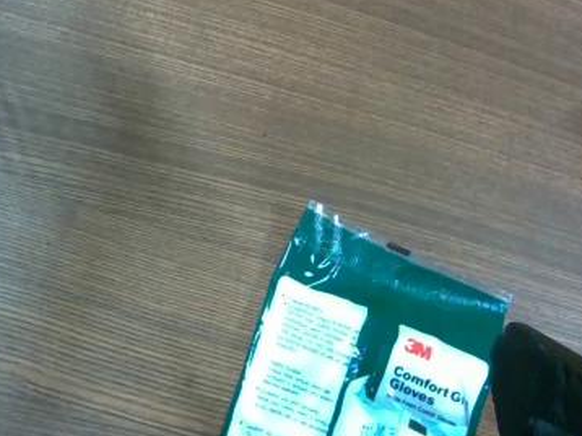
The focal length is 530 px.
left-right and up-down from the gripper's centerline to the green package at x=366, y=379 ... right: 8.0 centimeters; down: 15.3 centimeters
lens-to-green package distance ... 28.2 centimeters
